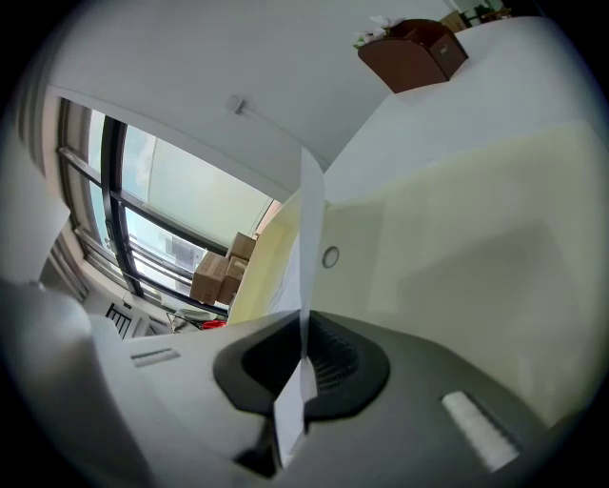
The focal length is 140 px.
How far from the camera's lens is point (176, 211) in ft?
3.86

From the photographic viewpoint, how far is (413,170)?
0.12 m

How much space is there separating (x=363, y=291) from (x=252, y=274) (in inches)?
10.52

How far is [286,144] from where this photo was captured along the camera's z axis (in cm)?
72.1

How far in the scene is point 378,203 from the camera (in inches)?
5.84

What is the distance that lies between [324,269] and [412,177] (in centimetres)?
14.2

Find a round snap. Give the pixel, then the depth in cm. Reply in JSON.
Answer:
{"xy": [329, 256], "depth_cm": 18.0}

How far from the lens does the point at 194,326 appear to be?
74.28 inches

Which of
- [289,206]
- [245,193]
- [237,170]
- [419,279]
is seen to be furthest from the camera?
[245,193]

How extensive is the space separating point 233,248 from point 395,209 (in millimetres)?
1072

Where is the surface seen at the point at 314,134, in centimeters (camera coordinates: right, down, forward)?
(4.5, -59.1, 70.1)

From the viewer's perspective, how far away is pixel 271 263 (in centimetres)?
34.1

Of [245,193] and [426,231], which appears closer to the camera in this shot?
[426,231]

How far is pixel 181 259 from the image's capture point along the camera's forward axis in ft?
5.00

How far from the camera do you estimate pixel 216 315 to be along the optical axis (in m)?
2.35

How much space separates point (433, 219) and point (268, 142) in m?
0.87

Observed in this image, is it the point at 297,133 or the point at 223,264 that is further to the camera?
the point at 223,264

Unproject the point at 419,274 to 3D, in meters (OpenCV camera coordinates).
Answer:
(0.080, 0.025, 0.085)
